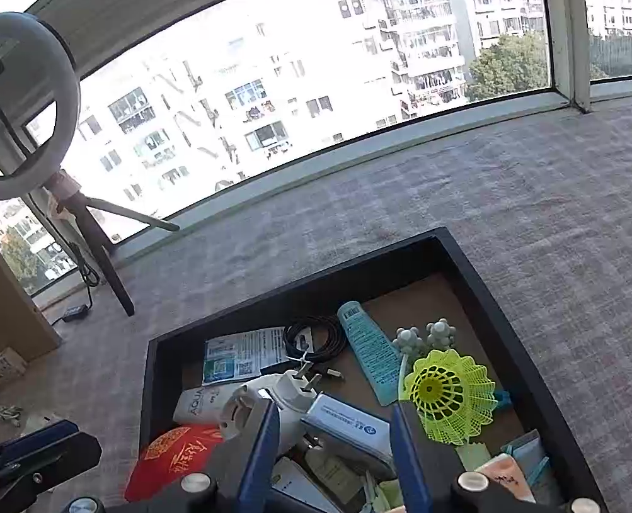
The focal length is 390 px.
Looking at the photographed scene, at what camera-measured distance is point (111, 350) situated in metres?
0.465

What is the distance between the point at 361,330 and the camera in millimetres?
331

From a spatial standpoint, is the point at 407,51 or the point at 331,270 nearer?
the point at 331,270

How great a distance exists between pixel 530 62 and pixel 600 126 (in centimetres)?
15.8

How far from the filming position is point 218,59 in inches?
19.00

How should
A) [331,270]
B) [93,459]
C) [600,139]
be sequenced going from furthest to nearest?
[600,139], [331,270], [93,459]

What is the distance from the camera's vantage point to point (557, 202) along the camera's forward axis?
0.386 metres

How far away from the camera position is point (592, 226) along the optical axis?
1.131ft

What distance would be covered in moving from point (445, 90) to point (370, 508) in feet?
1.896

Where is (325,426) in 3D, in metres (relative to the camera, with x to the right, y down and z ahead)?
(0.005, 0.104, 0.222)

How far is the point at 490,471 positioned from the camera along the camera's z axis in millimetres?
160

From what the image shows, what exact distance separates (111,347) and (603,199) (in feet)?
2.164

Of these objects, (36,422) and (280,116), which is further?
(280,116)

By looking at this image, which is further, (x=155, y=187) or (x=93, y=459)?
(x=155, y=187)

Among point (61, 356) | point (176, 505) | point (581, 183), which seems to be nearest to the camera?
point (176, 505)

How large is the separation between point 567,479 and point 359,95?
1.782ft

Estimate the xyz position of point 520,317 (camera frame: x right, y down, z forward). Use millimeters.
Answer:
(179, 49, 304)

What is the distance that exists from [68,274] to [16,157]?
0.272 meters

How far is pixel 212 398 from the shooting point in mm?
317

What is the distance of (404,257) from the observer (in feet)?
1.166

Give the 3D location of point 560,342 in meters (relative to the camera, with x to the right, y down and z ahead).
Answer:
(0.204, 0.066, 0.272)

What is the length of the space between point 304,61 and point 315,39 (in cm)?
3.7

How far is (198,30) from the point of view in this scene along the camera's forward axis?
1.472 ft
